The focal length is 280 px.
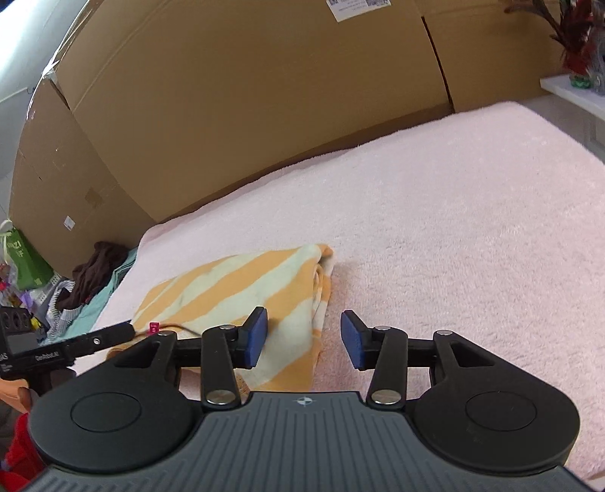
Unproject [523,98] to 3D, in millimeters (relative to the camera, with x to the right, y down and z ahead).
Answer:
(353, -240, 307)

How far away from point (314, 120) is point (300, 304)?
0.346 metres

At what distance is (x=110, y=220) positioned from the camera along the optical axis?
0.664m

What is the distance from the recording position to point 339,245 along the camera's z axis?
0.254 meters

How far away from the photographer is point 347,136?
0.423 meters

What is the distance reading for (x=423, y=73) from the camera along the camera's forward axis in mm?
324

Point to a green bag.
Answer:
[26,257]

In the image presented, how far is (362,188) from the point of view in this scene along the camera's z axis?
0.307m

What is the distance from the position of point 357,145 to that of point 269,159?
152mm

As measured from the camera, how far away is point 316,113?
1.311 feet

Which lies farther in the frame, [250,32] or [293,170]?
[293,170]

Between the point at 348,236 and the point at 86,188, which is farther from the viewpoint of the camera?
the point at 86,188

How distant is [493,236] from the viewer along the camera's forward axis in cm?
16.9

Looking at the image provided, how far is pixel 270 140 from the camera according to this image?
0.443 meters

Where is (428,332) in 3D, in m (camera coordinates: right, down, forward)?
(0.072, 0.050, 0.150)

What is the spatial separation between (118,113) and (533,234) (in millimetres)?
637

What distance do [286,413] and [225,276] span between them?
147 millimetres

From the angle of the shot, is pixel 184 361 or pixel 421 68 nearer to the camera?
pixel 184 361
